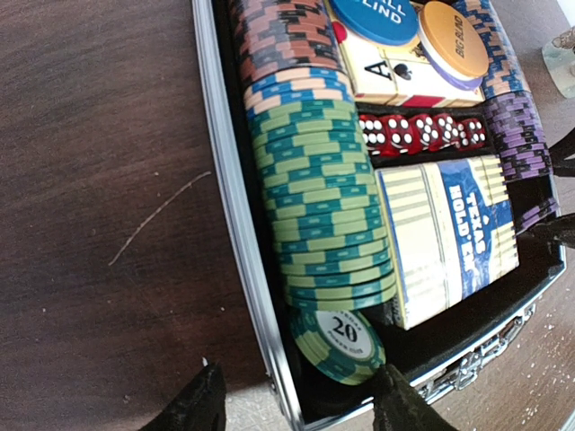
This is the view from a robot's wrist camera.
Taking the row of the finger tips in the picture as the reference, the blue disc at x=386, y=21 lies above it.
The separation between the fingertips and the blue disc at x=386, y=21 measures 15 centimetres.
